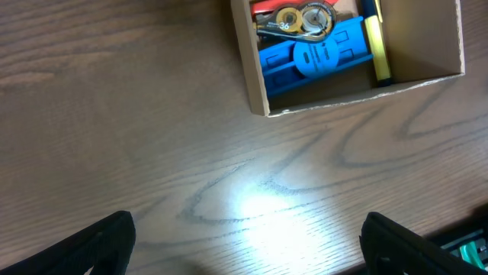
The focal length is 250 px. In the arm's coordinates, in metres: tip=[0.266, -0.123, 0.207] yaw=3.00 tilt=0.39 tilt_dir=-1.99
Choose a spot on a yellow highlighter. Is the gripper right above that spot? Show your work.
Yellow highlighter: at (371, 20)
Where the gripper would land: (225, 150)
Offset right in the picture ≈ 0.172 m
Offset up in the picture ≈ 0.157 m
Picture right, in the arm's axes = (cos(yaw), sin(yaw)) = (cos(3.00), sin(3.00)) = (-0.990, 0.141)
Picture up, in the arm's axes = (-sin(yaw), cos(yaw)) = (-0.141, -0.990)
Move = offset right × picture right + offset up × picture up = 0.172 × (-0.990, 0.141) + 0.157 × (-0.141, -0.990) = (-0.192, -0.131) m
Goal = tip + move = (0.266, -0.123) + (-0.192, -0.131) = (0.074, -0.254) m
Length of the move = √((-0.192)² + (-0.131)²) = 0.232 m
Lined up (within 0.02 m)? 0.232 ≥ 0.02, so no
